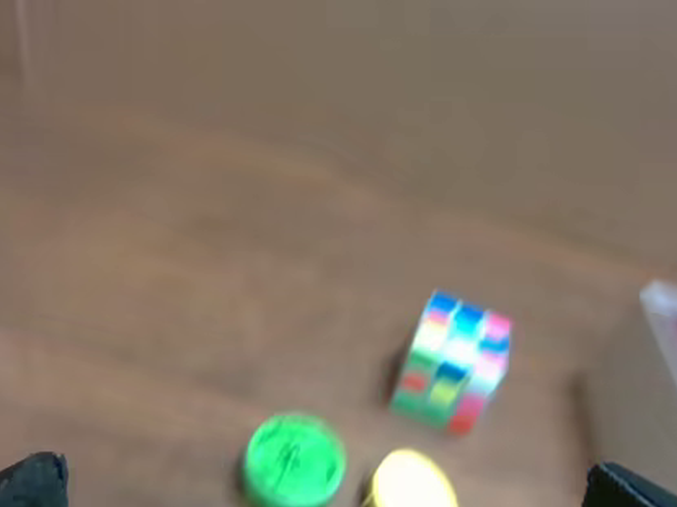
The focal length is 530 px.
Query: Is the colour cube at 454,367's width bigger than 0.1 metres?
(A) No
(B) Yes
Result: A
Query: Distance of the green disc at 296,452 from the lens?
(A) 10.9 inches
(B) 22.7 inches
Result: A
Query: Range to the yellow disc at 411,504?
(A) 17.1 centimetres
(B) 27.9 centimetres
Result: B
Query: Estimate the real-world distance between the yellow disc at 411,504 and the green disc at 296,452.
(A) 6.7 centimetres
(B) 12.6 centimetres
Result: A
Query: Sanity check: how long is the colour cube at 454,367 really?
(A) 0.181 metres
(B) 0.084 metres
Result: B
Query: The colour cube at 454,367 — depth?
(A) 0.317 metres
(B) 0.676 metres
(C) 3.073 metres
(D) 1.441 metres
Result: A
